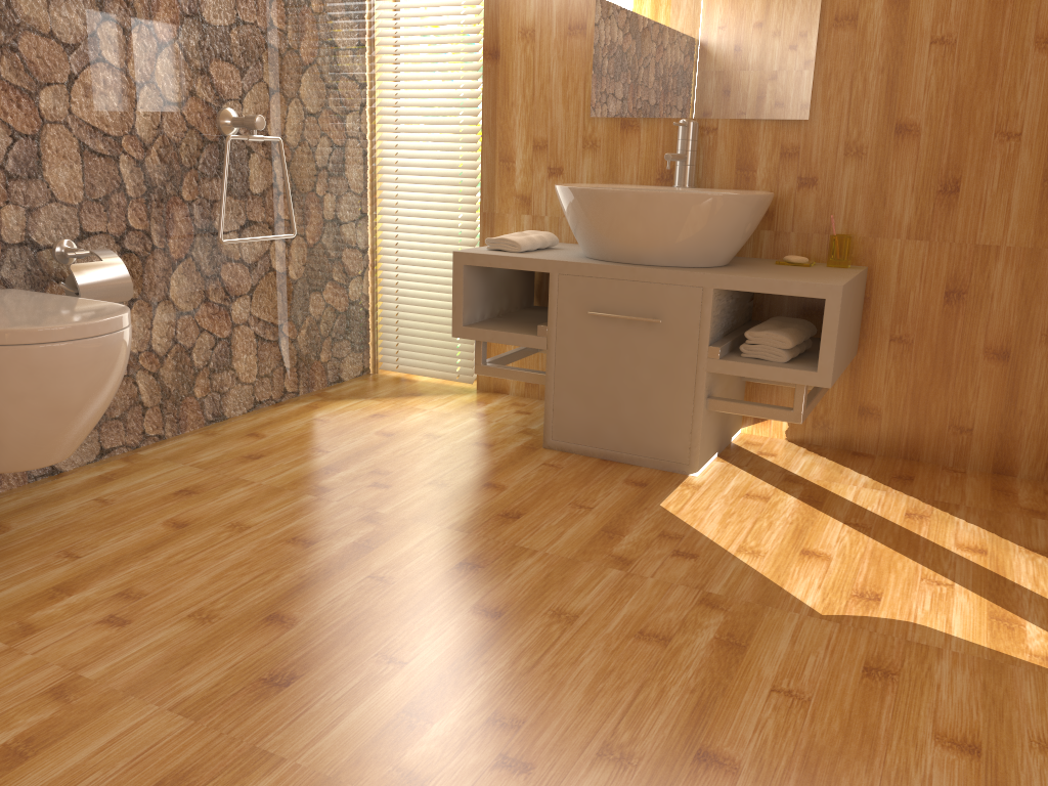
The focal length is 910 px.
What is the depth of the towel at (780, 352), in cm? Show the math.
Edge pixels: (739, 348), (811, 346)
Physical span ≈ 20.2 cm
Apparent span = √((811 - 739)² + (348 - 346)²) = 72 px
Distance from the camera = focal length × physical span / apparent span = 910 × 20.2 / 72 = 255.3 cm
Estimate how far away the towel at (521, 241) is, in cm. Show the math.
Edge pixels: (486, 247), (556, 236)
Physical span ≈ 22.5 cm
Apparent span = √((556 - 486)² + (247 - 236)²) = 71 px
Distance from the camera = focal length × physical span / apparent span = 910 × 22.5 / 71 = 288.4 cm
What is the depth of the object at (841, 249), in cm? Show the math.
Edge pixels: (840, 233), (840, 267)
Physical span ≈ 9.9 cm
Apparent span = 267 - 233 = 34 px
Distance from the camera = focal length × physical span / apparent span = 910 × 9.9 / 34 = 265.0 cm
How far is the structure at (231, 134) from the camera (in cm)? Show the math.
Edge pixels: (257, 115), (258, 241)
Physical span ≈ 38.1 cm
Apparent span = √((258 - 257)² + (241 - 115)²) = 126 px
Distance from the camera = focal length × physical span / apparent span = 910 × 38.1 / 126 = 275.2 cm
